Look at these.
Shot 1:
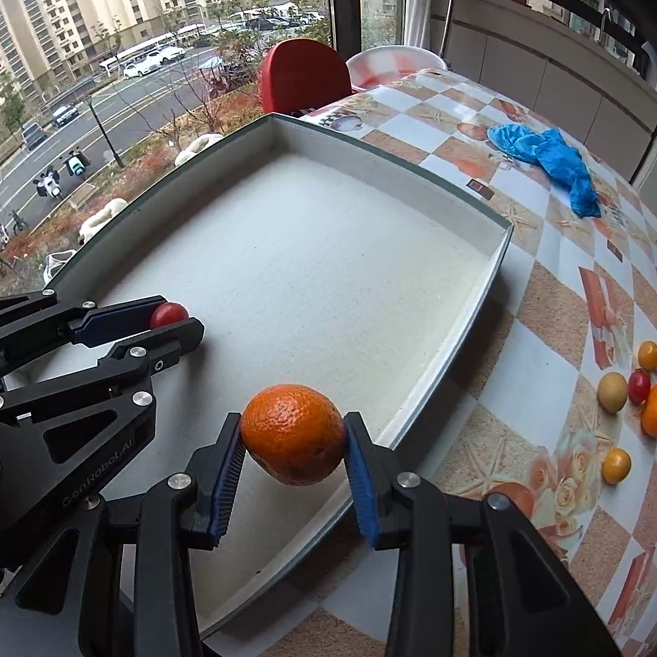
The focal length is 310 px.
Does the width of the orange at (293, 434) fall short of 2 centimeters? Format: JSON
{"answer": false}
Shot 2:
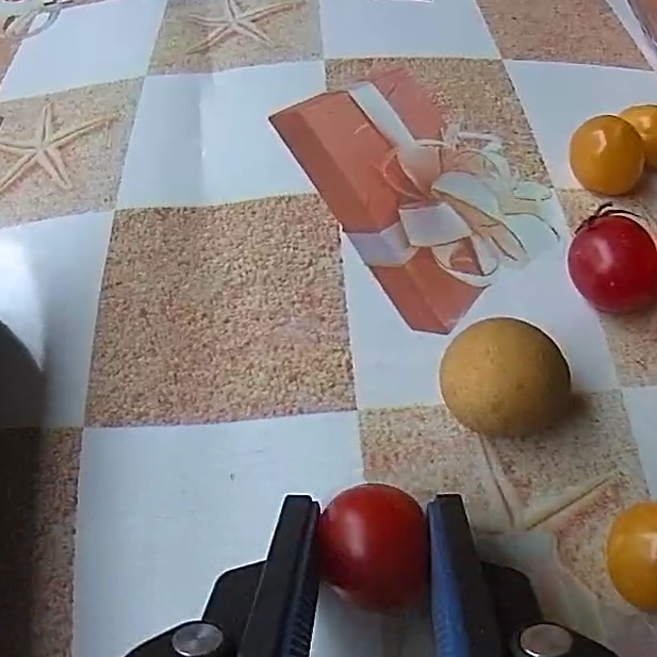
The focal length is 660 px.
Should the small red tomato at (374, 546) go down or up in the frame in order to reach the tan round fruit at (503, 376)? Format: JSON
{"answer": "up"}
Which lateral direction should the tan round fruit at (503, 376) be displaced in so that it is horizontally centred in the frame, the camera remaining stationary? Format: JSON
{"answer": "left"}
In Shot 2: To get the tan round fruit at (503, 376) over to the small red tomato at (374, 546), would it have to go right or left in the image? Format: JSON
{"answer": "left"}
